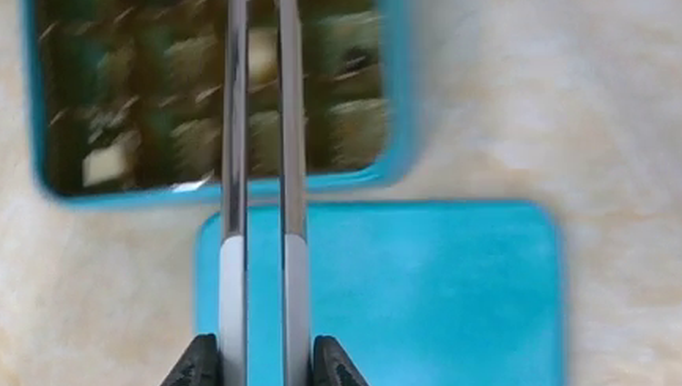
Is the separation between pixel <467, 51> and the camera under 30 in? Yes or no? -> yes
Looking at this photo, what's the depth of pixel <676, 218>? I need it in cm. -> 31.8
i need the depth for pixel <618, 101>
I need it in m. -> 0.327
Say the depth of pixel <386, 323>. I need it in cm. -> 33.6
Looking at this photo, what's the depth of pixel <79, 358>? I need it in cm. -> 38.2
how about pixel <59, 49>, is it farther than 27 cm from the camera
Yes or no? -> yes
